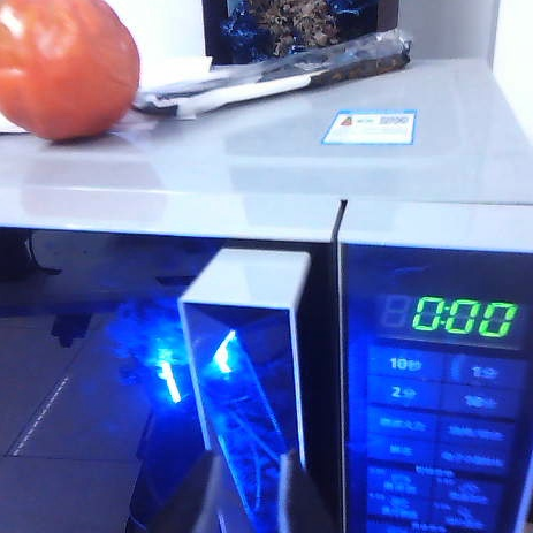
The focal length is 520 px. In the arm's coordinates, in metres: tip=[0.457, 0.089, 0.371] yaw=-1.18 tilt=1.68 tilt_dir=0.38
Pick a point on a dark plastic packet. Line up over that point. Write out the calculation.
Dark plastic packet: pixel (272, 74)
Going straight down, the gripper lands at: (256, 496)
Error right in the image ~ -0.014 m (as if seen from straight overhead; perspective puts the point's pixel right of the landing spot)
Error up in the image ~ 0.323 m
Image right, in the arm's axes = (cos(yaw), sin(yaw)) = (cos(-1.18), sin(-1.18)) = (0.381, -0.925)
Image up, in the arm's axes = (-sin(yaw), cos(yaw)) = (0.925, 0.381)
Move = error right * image right + error up * image up = -0.014 * (0.381, -0.925) + 0.323 * (0.925, 0.381) = (0.293, 0.136) m
Goal = tip + move = (0.457, 0.089) + (0.293, 0.136) = (0.750, 0.225) m
Distance to move = sqrt(0.293**2 + 0.136**2) = 0.323 m
Lined up before moving (within 0.02 m)? 0.323 >= 0.02, so no
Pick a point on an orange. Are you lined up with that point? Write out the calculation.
Orange: pixel (55, 59)
Going straight down, the gripper lands at: (256, 496)
Error right in the image ~ -0.103 m
Error up in the image ~ 0.185 m
Image right, in the arm's axes = (cos(yaw), sin(yaw)) = (cos(-1.18), sin(-1.18)) = (0.381, -0.925)
Image up, in the arm's axes = (-sin(yaw), cos(yaw)) = (0.925, 0.381)
Move = error right * image right + error up * image up = -0.103 * (0.381, -0.925) + 0.185 * (0.925, 0.381) = (0.132, 0.166) m
Goal = tip + move = (0.457, 0.089) + (0.132, 0.166) = (0.589, 0.255) m
Distance to move = sqrt(0.132**2 + 0.166**2) = 0.212 m
Lined up (within 0.02 m)? 0.212 >= 0.02, so no
